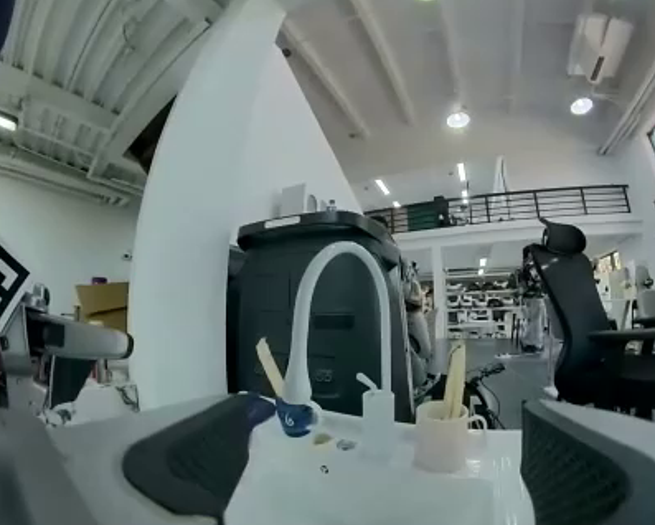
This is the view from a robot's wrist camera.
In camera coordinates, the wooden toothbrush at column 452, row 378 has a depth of 0.345 meters.
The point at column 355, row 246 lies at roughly 0.329 meters from the camera.
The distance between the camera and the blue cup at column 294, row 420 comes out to 0.437 meters.
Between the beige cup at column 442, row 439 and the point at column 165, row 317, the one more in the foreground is the beige cup at column 442, row 439.
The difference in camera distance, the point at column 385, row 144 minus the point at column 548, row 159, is 2.043 meters.
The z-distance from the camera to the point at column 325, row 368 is 0.675 meters.
